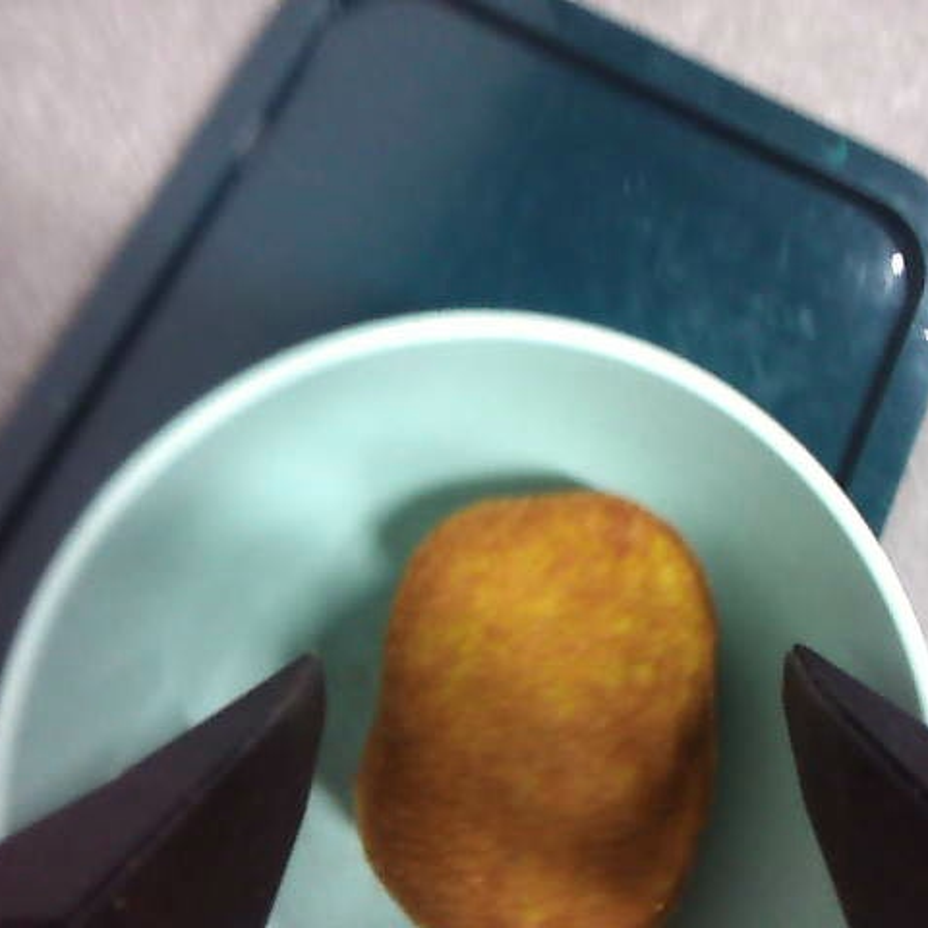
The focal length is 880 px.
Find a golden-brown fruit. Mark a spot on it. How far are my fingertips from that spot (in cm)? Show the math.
Where the fingertips would meet: pixel (564, 676), depth ≈ 12.3 cm
Golden-brown fruit: pixel (544, 706), depth ≈ 11.1 cm
Forward = object depth - fingertip depth = 11.1 - 12.3 = -1.2 cm
Right of the fingertips ≈ -0.3 cm
Down from the fingertips ≈ 0.1 cm
Straight-line distance = √(forward² + right² + down²) = √((-1.2)² + (-0.3)² + 0.1²) = 1.2 cm
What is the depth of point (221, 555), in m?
0.14
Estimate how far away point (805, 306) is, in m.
0.19
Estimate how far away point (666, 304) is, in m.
0.19
